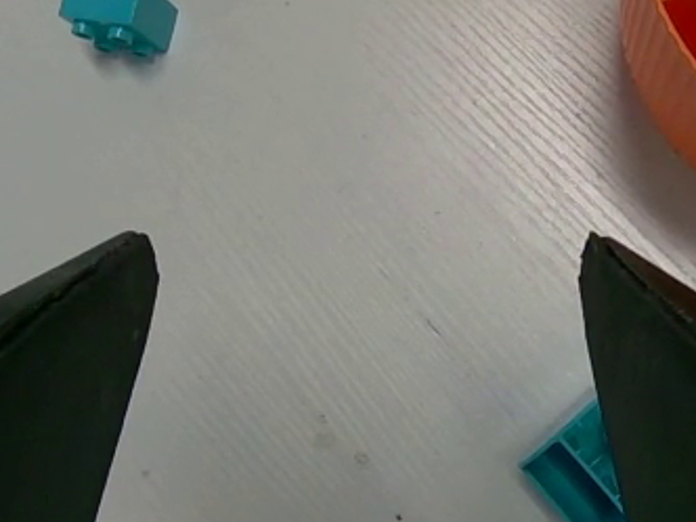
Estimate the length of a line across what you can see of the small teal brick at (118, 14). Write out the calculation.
Actual size: about 4.2 cm
Opposite edges: (62, 6), (174, 22)
Size in the image = sqrt((174 - 62)^2 + (22 - 6)^2) = 113 px
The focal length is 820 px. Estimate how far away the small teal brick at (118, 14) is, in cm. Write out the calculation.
Depth = focal length * actual size / size in the image = 820 * 4.2 / 113 = 30.5 cm
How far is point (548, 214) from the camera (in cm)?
29.5
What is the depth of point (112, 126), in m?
0.332
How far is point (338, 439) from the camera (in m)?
0.290
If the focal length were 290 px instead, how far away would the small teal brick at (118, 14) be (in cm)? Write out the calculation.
Depth = focal length * actual size / size in the image = 290 * 4.2 / 113 = 10.8 cm
